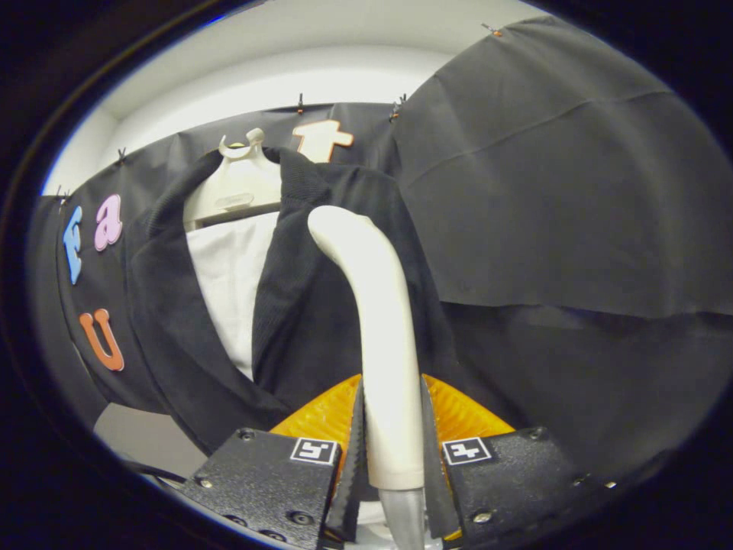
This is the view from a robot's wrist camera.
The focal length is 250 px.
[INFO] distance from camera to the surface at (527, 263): 40.6 centimeters
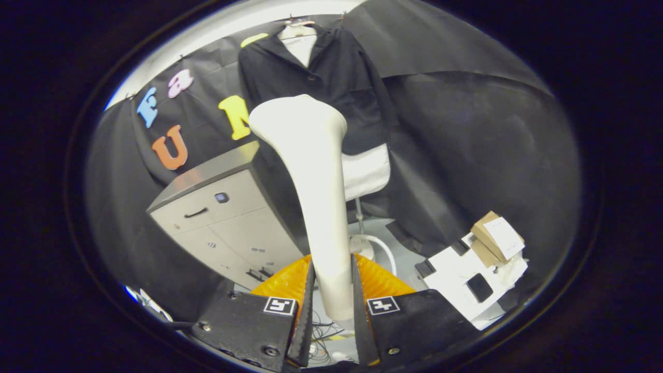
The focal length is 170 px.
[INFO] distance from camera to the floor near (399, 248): 91.2 centimeters
